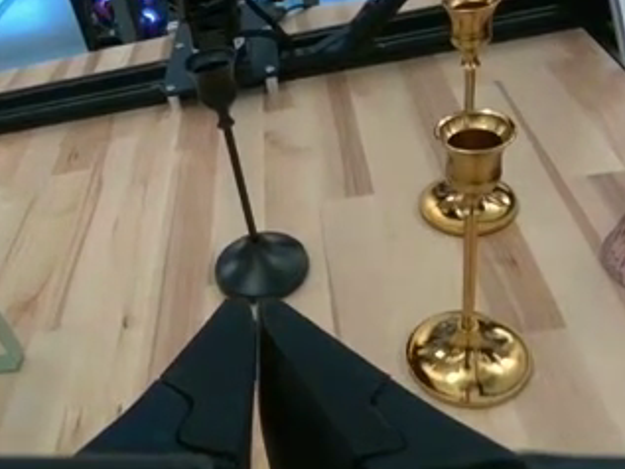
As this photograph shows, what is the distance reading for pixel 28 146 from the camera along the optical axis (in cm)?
68.6

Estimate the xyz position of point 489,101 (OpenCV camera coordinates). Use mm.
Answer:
(158, -122, 619)

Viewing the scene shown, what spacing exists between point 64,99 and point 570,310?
1.938ft

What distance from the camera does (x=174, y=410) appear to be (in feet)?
0.215

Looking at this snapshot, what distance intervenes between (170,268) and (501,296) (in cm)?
24.0

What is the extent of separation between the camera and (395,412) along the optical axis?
0.069m

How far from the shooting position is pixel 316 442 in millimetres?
72

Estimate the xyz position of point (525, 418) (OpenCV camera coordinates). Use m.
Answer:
(0.112, 0.100, 0.372)

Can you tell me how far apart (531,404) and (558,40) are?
0.446m

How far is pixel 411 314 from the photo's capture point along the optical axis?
0.437 metres

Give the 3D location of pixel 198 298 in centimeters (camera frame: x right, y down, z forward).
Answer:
(-8.6, 4.8, 47.0)

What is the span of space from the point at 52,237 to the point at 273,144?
0.741 ft

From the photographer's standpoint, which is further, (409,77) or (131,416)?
(409,77)

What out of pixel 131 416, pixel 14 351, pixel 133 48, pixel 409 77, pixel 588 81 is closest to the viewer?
pixel 131 416

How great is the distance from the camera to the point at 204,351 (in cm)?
8.2

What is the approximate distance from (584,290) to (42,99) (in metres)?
0.624

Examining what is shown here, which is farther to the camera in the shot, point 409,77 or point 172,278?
point 409,77

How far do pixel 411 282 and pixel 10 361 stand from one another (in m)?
0.292

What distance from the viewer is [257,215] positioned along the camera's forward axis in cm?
53.6

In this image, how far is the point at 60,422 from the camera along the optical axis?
39.8 centimetres

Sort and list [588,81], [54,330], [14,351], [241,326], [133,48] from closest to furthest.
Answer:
[241,326] → [14,351] → [54,330] → [588,81] → [133,48]

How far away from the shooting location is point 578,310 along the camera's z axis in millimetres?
425
